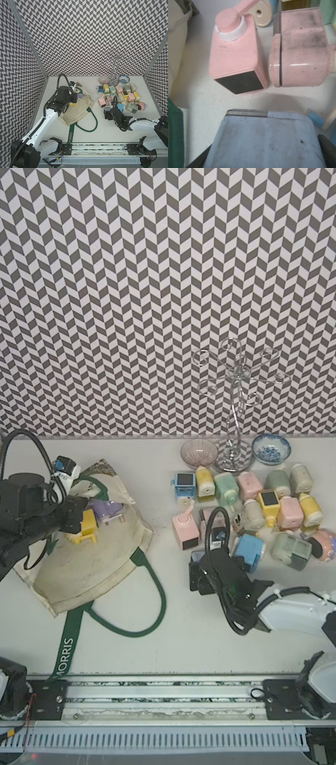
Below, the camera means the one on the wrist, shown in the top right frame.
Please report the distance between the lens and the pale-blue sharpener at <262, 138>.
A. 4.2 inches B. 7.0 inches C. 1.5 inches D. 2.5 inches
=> D.
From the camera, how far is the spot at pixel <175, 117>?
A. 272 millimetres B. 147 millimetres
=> B.
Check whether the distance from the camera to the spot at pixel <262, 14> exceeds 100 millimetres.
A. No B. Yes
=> B.
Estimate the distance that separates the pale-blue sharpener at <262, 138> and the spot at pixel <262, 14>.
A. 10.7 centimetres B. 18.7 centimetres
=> B.
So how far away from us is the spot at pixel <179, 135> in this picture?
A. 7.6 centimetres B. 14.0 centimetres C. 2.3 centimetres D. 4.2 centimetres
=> B.
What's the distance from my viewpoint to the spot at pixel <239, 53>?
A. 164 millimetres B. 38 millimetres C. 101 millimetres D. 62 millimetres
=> C.
